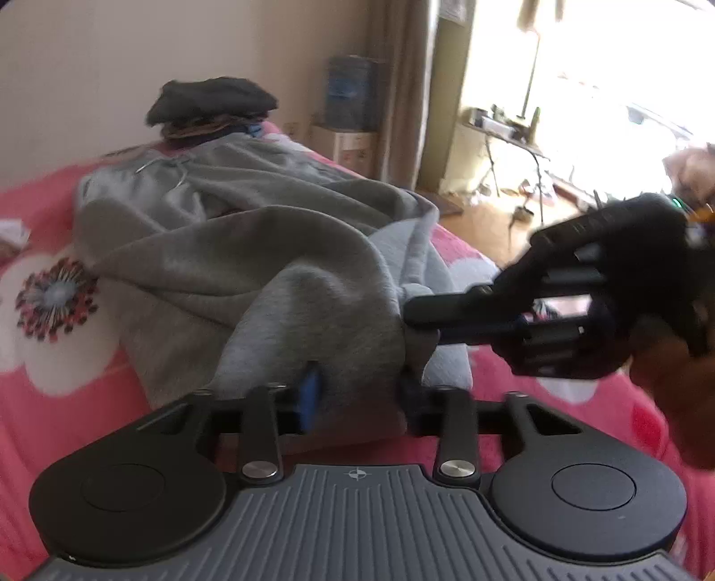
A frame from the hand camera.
1. Is the point at (312, 10) at a shallower depth than the point at (136, 165)?
[A] No [B] Yes
A
2. More than 600 mm between the camera and the point at (370, 101)?
[A] Yes [B] No
A
3. Can you tell how far the point at (550, 62) is from the camera?
[A] 1613 mm [B] 2501 mm
A
4. Has the point at (534, 295) got more than 200 mm of space between it and the camera?
[A] Yes [B] No
B
5. I need the actual distance from the point at (414, 452) to the point at (312, 10), not the on-screen one.
[A] 1266 mm [B] 1833 mm [C] 2654 mm
B
